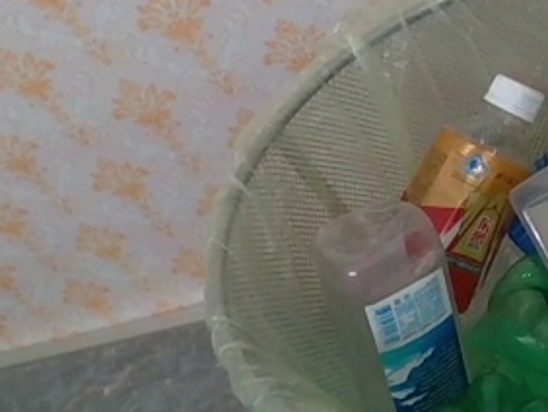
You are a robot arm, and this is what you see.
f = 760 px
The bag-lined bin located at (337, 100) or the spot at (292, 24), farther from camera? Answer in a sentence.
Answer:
Of the pair the bag-lined bin located at (337, 100) and the spot at (292, 24), the one farther out is the spot at (292, 24).
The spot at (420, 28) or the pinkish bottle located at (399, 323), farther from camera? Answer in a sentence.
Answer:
Of the pair the spot at (420, 28) and the pinkish bottle located at (399, 323), the one farther out is the spot at (420, 28).
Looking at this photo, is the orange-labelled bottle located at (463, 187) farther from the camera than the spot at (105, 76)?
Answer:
no
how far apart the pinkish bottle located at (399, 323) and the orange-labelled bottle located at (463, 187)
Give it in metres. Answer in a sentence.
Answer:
The distance separating the pinkish bottle located at (399, 323) and the orange-labelled bottle located at (463, 187) is roughly 0.091 m.
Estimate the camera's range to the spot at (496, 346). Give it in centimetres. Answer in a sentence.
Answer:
The camera is separated from the spot at (496, 346) by 38.9 cm.
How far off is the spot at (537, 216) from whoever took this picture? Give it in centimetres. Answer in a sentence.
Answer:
From where the picture was taken, the spot at (537, 216) is about 35.2 cm away.
